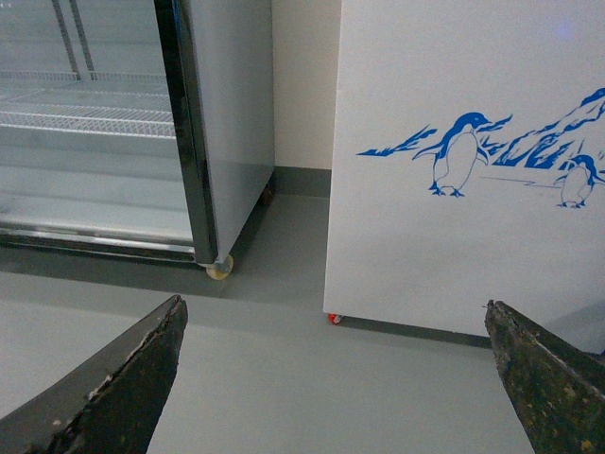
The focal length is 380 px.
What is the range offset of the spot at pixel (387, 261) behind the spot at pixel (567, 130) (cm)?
~16.2 centimeters
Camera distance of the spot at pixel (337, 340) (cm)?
~79.1 centimeters
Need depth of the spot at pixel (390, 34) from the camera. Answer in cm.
~45.8 centimeters
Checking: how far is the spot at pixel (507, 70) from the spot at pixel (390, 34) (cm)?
~14.6 centimeters
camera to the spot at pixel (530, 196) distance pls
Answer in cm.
~52.2 centimeters
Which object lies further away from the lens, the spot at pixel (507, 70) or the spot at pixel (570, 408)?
The spot at pixel (507, 70)
